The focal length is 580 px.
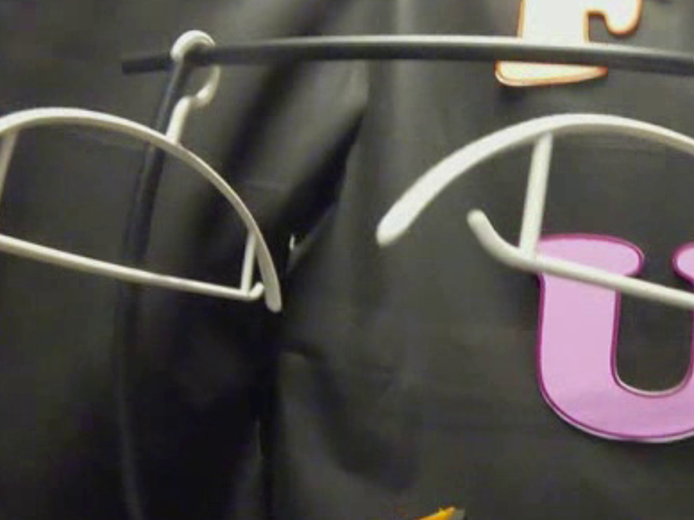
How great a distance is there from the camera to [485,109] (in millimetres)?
745

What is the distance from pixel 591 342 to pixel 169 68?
1.875 feet

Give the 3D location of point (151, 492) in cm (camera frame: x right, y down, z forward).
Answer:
(-27.5, 30.6, 63.4)

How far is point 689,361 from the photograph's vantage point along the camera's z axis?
1.933 ft

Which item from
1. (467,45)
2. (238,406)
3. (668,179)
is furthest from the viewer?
(238,406)

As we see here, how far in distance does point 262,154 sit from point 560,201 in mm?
394

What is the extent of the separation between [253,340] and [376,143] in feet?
1.146

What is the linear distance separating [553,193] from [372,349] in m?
0.333

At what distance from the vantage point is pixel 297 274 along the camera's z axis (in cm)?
80.5

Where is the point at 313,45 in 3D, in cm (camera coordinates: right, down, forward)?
(-3.1, -14.8, 34.1)

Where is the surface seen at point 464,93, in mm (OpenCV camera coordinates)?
(152, -264, 764)

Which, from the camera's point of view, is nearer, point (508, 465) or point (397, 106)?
point (508, 465)

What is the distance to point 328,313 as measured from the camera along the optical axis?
2.574ft

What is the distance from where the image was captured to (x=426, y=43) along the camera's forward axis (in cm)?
31.4

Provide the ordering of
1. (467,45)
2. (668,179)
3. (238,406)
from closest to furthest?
1. (467,45)
2. (668,179)
3. (238,406)

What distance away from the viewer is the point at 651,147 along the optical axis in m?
0.630

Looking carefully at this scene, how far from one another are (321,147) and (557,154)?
321 mm

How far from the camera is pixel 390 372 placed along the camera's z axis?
747mm

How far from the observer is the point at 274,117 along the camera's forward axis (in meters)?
0.749

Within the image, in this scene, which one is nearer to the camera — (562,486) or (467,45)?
(467,45)

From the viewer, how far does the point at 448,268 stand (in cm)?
74.9

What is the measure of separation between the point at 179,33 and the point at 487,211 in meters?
0.472

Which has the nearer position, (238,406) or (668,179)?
(668,179)
